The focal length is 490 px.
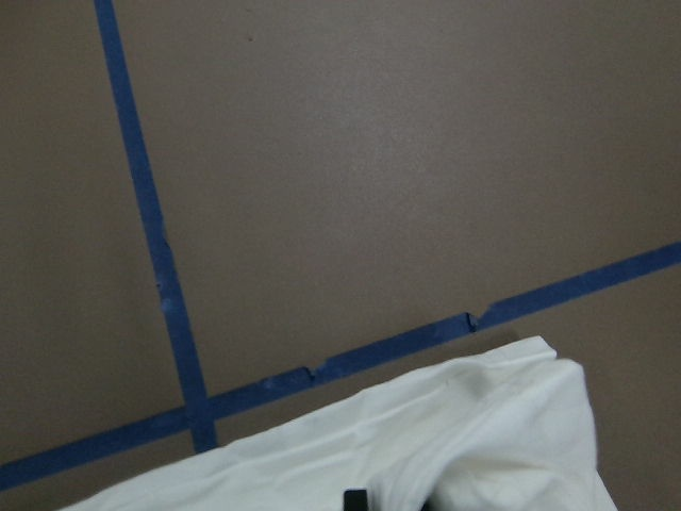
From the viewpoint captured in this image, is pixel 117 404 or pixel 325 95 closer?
pixel 117 404

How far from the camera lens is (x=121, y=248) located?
0.759ft

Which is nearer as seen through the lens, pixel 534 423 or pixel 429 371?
pixel 534 423

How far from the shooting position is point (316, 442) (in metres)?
0.201

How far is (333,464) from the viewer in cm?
19.7

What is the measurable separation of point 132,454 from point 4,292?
0.316ft

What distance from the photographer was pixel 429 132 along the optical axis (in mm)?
255

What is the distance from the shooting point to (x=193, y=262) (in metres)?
0.230

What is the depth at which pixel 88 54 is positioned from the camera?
27.1 cm

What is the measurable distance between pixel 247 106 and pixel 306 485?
185mm

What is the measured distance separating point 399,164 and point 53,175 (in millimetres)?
173

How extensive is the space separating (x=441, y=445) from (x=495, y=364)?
0.047 metres

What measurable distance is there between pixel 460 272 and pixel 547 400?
2.60 inches

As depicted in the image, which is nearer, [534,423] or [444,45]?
[534,423]

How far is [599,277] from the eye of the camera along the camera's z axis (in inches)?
8.98

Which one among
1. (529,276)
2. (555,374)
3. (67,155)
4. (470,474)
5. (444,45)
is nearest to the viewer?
(470,474)

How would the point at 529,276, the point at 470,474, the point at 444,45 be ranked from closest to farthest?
1. the point at 470,474
2. the point at 529,276
3. the point at 444,45

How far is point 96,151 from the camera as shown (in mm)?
250

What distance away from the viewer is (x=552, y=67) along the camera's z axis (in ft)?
0.886

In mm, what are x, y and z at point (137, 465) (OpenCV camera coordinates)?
(-82, 86, 198)

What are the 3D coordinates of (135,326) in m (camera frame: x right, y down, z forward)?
(-0.092, 0.032, 0.219)

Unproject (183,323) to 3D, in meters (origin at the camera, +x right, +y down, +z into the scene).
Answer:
(-0.071, 0.031, 0.220)

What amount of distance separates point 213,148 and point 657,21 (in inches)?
10.34
